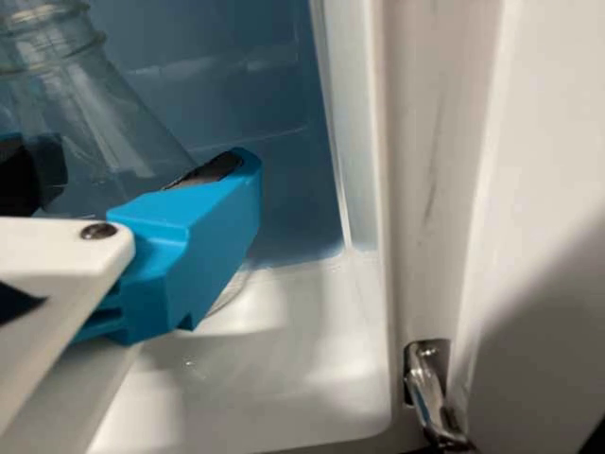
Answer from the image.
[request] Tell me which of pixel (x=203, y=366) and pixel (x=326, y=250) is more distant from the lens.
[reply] pixel (x=326, y=250)
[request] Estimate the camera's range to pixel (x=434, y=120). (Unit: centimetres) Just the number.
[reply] 6.4
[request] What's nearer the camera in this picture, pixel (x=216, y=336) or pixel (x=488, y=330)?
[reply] pixel (x=488, y=330)
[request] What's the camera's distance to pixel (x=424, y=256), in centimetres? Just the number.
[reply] 8.3
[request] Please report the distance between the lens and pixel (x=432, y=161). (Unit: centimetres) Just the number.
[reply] 6.9
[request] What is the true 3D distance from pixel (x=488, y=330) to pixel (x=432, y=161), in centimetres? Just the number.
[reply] 3.5
